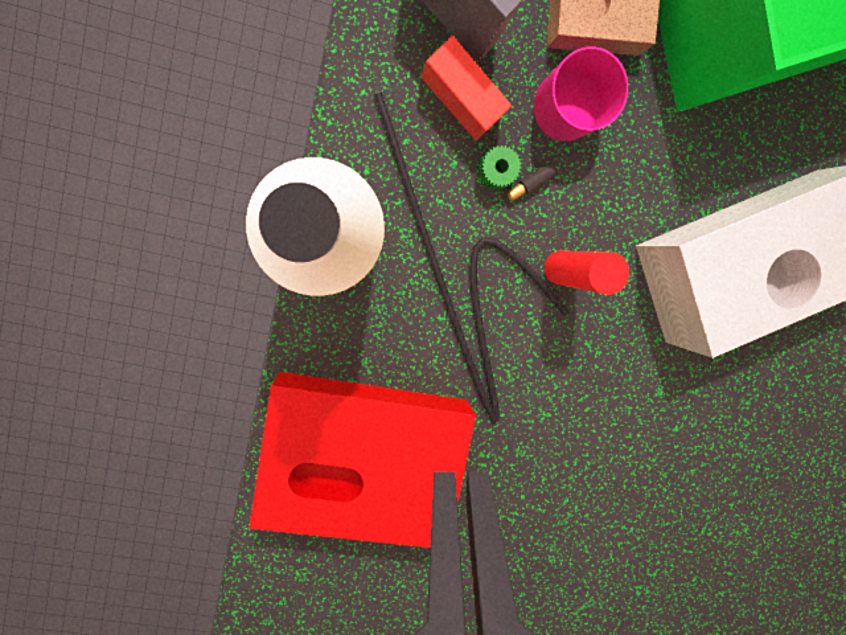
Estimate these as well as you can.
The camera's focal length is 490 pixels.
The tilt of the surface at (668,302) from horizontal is 90 degrees.
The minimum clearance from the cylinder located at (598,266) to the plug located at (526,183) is 5.4 cm.
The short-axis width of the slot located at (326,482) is 2.8 cm.
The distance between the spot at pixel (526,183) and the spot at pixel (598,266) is 10.0 cm.
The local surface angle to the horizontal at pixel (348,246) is 63 degrees.
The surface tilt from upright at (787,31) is 90 degrees.
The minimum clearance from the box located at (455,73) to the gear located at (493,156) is 1.2 cm.
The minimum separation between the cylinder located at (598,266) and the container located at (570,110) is 8.7 cm.
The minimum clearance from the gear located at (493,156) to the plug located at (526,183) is 0.4 cm.
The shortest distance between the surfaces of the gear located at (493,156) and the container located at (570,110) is 3.4 cm.
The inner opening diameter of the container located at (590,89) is 5.4 cm.
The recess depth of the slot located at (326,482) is 2.4 cm.
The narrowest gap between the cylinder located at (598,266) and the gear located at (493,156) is 6.9 cm.
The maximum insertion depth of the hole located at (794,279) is 3.4 cm.
